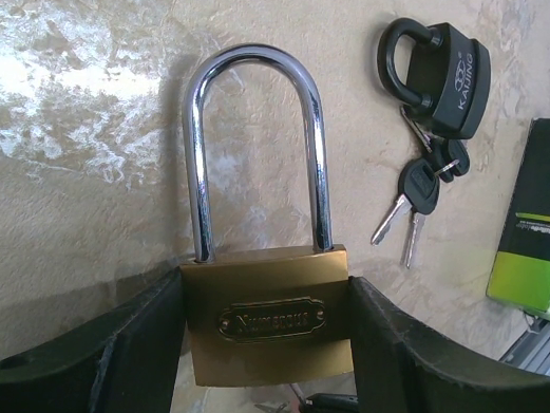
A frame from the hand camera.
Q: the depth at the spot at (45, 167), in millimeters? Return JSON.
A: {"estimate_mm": 119}
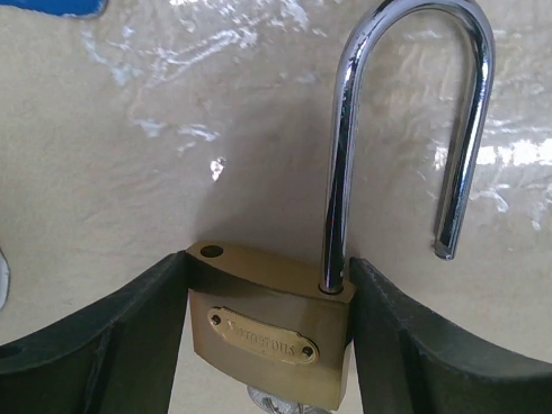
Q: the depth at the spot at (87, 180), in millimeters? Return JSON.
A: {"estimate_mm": 158}
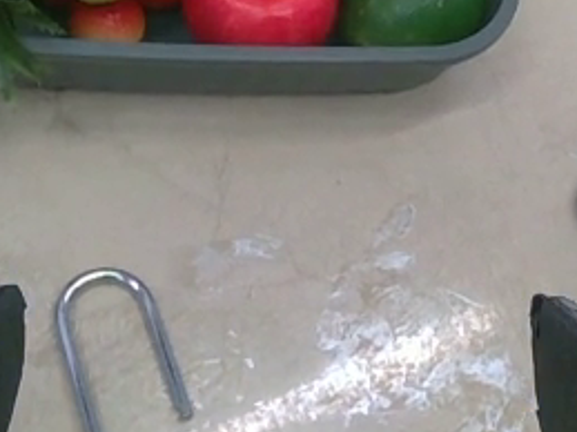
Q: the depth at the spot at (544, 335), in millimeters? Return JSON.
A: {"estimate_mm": 138}
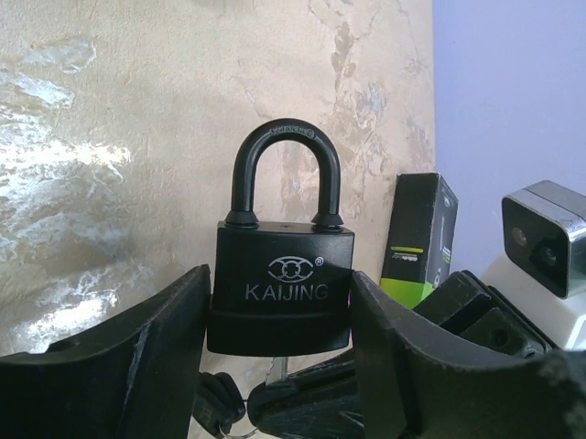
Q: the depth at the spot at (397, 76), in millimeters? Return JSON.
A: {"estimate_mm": 461}
